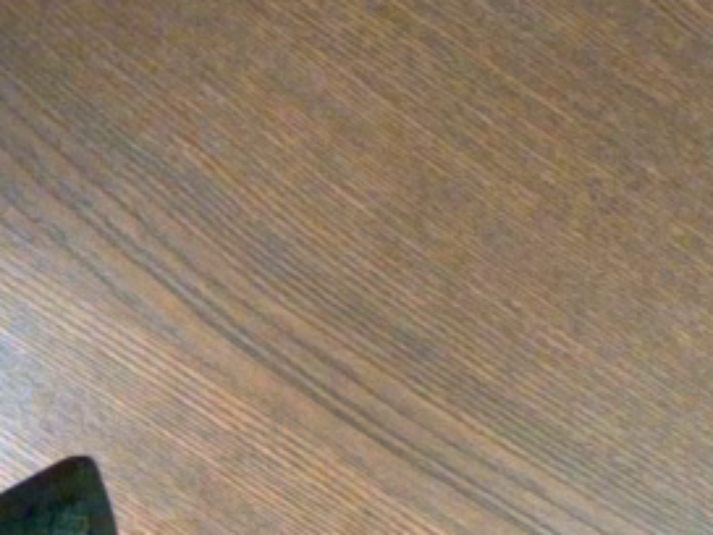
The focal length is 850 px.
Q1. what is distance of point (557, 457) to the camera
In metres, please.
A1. Measured from the camera, point (557, 457) is 0.272 m away.

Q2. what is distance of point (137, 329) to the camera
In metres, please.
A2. Measured from the camera, point (137, 329) is 0.291 m away.

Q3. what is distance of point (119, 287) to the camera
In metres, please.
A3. Measured from the camera, point (119, 287) is 0.291 m away.

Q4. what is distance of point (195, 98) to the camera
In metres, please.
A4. Measured from the camera, point (195, 98) is 0.283 m away.

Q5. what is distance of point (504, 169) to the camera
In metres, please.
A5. Measured from the camera, point (504, 169) is 0.269 m away.

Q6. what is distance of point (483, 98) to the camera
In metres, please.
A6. Measured from the camera, point (483, 98) is 0.268 m away.

